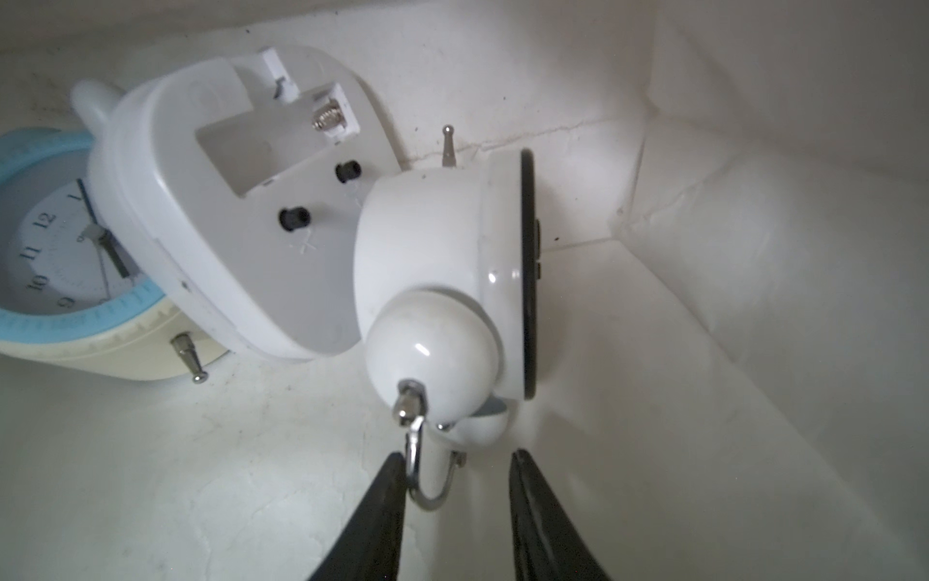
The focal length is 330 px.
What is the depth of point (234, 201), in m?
0.088
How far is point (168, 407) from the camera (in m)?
0.131
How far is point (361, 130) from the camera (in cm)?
12.4
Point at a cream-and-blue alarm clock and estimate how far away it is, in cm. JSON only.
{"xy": [85, 313], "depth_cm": 9.9}
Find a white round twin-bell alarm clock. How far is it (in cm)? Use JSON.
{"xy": [307, 249], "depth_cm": 10.3}
